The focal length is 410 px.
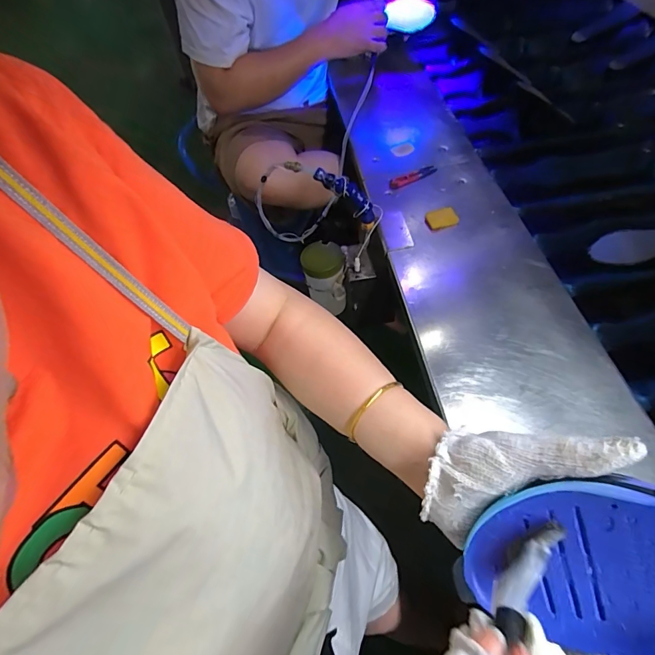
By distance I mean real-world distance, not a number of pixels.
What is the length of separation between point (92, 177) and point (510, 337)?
52.6 cm

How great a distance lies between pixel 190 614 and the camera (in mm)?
201

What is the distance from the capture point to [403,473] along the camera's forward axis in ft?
1.058

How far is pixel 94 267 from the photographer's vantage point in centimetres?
19.7

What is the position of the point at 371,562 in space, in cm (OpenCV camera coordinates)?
(6.1, 31.2, 57.3)

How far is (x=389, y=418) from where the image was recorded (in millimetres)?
317

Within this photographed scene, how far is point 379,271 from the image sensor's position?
0.727m

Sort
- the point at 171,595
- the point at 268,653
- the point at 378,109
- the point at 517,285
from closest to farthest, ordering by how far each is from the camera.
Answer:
the point at 171,595 → the point at 268,653 → the point at 517,285 → the point at 378,109

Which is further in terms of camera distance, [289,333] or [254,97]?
[254,97]

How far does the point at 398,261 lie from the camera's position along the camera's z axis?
0.663m

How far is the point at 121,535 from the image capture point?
0.558 ft

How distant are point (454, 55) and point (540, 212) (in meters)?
0.606

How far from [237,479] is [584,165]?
947 millimetres

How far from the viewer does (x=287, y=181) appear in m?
0.790

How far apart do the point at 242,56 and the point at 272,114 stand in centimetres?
17.6

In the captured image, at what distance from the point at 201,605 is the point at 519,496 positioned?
0.603 ft

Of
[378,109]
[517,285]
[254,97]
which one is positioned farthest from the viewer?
[378,109]

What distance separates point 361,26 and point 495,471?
2.829 feet

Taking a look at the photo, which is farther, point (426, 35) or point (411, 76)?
point (426, 35)

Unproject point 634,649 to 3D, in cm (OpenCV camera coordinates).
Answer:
(15.9, 16.5, 21.8)

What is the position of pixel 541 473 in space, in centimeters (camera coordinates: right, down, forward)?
(12.8, 8.6, 24.7)

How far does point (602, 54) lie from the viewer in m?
1.022

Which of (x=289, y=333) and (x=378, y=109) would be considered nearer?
(x=289, y=333)
